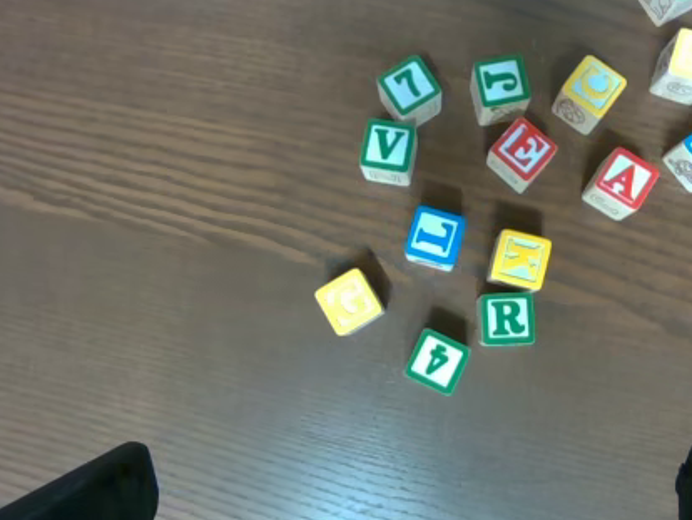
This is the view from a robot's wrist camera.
After mirroring the image top-to-bottom, which would appear higher, the green-framed cube @ (391, 137) or the yellow cube @ (350, 305)?
the yellow cube
Printing this photo line by line beginning at the top, would the green-framed cube @ (391, 137) start printing earlier than the yellow cube @ (350, 305)?
yes
